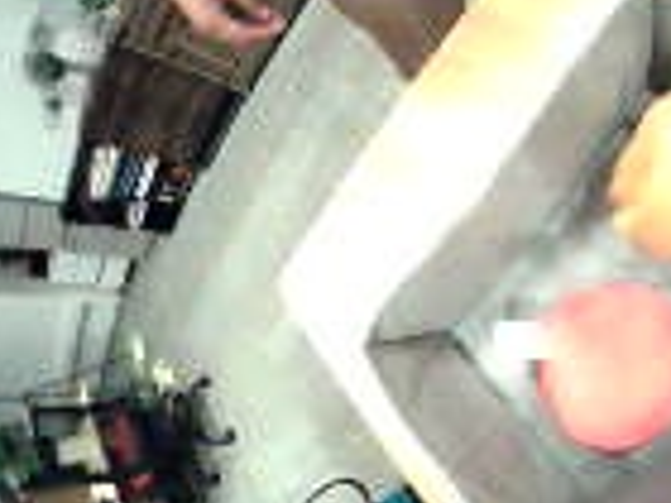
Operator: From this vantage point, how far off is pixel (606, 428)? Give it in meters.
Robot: I'd say 0.188m.
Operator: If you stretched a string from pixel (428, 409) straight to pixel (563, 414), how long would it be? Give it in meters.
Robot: Close to 0.100m.
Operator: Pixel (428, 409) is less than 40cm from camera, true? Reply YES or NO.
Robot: YES
